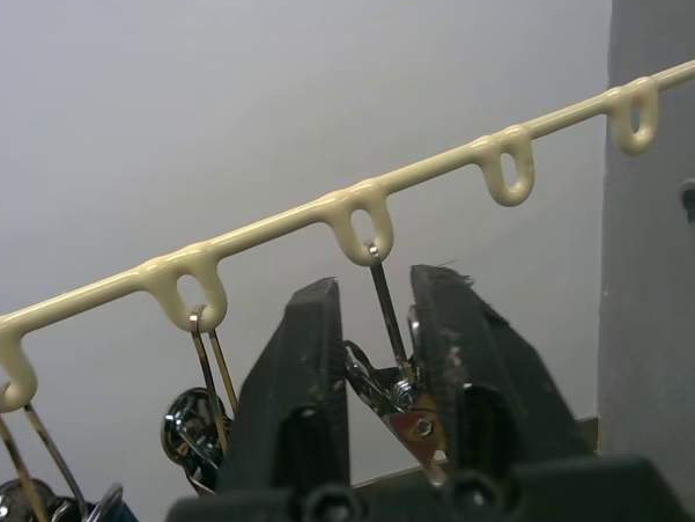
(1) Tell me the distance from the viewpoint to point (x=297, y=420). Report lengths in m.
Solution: Approximately 0.066 meters
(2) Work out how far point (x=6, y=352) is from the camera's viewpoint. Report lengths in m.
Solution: Approximately 0.120 meters
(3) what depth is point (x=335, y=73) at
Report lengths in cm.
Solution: Approximately 67.2 centimeters
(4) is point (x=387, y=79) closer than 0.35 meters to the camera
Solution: No
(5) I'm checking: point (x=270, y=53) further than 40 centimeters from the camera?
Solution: Yes
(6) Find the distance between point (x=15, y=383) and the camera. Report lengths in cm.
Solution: Approximately 13.6 centimeters
